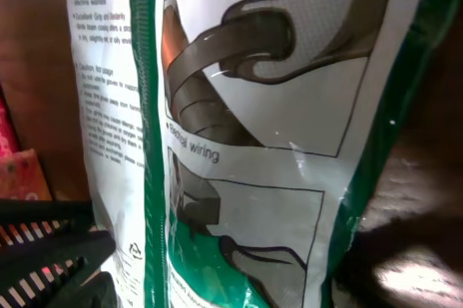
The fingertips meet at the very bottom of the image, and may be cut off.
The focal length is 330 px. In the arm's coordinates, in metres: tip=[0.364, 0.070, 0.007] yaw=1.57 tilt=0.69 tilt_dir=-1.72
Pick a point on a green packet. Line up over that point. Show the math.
Green packet: pixel (246, 93)
Spot straight below the gripper: (224, 285)
Error right in the image ≈ 0.005 m
Error up in the image ≈ 0.058 m
Image right, in the arm's axes = (cos(yaw), sin(yaw)) = (cos(1.57), sin(1.57)) = (0.001, 1.000)
Image up, in the arm's axes = (-sin(yaw), cos(yaw)) = (-1.000, 0.001)
Move = error right × image right + error up × image up = 0.005 × (0.001, 1.000) + 0.058 × (-1.000, 0.001) = (-0.058, 0.005) m
Goal = tip + move = (0.364, 0.070) + (-0.058, 0.005) = (0.306, 0.075) m
Distance to move = √((-0.058)² + 0.005²) = 0.058 m
Lined up already (within 0.02 m)? 0.058 ≥ 0.02, so no
